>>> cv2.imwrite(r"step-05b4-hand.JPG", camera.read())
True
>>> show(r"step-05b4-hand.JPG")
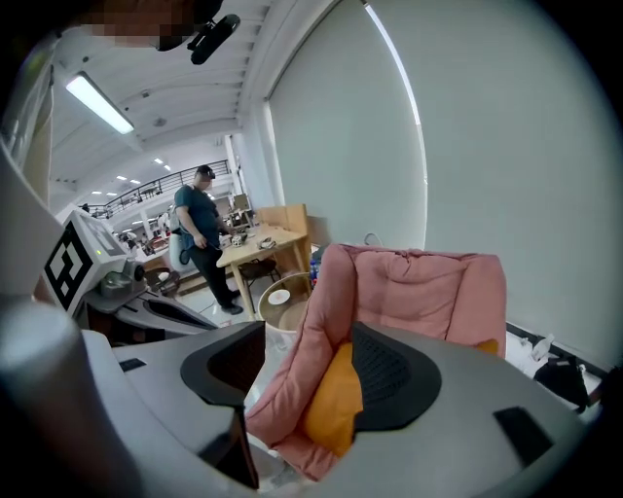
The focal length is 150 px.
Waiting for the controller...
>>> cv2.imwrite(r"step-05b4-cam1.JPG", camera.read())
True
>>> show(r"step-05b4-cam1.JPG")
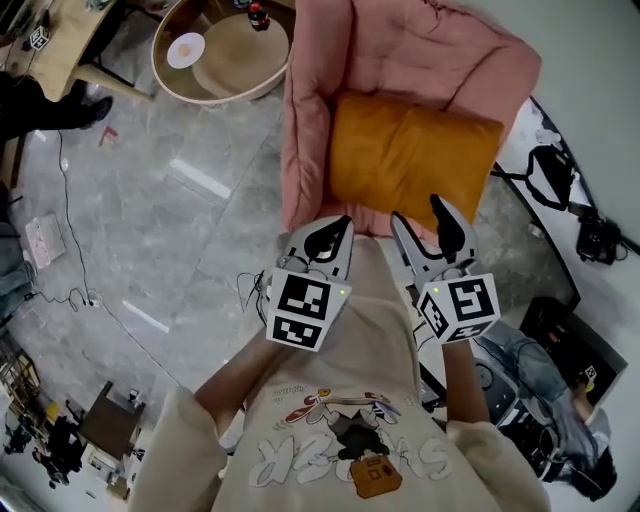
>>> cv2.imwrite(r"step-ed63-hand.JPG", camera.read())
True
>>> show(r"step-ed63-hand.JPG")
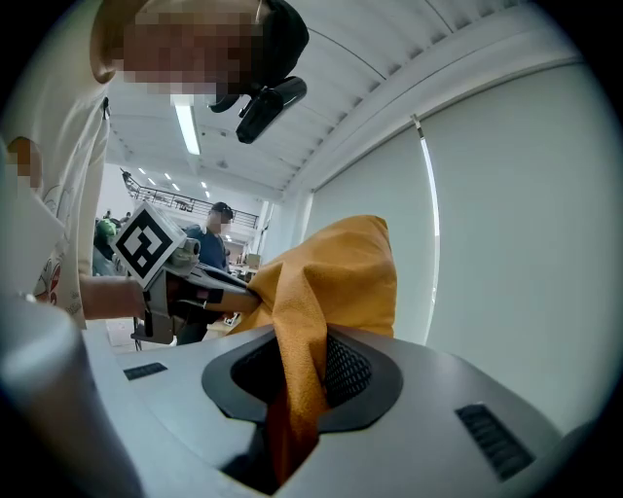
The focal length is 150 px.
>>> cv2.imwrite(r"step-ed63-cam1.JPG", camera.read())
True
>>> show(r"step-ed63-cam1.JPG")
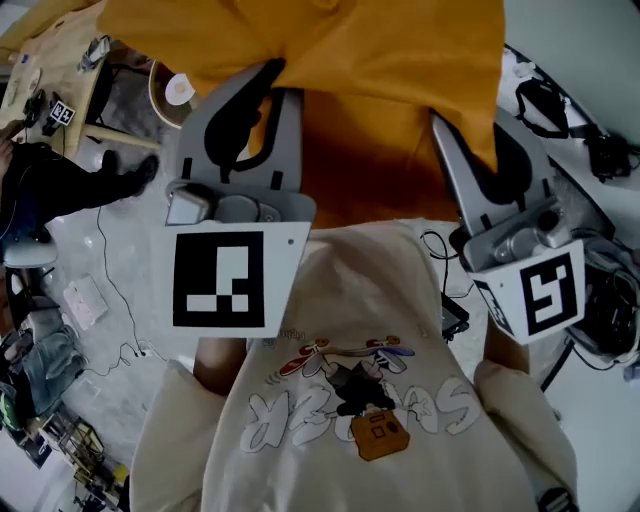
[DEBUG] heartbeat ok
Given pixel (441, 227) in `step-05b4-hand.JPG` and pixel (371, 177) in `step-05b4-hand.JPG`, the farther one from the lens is pixel (371, 177) in `step-05b4-hand.JPG`.
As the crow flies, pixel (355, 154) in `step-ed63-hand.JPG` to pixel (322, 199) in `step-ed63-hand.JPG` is 0.755m.
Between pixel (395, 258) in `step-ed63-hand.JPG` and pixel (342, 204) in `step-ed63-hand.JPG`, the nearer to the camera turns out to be pixel (395, 258) in `step-ed63-hand.JPG`.
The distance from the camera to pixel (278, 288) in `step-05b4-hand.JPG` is 1.171m.
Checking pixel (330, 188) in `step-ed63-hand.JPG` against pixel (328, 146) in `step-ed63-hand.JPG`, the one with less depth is pixel (328, 146) in `step-ed63-hand.JPG`.
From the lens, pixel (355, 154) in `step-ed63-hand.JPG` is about 1.420m away.
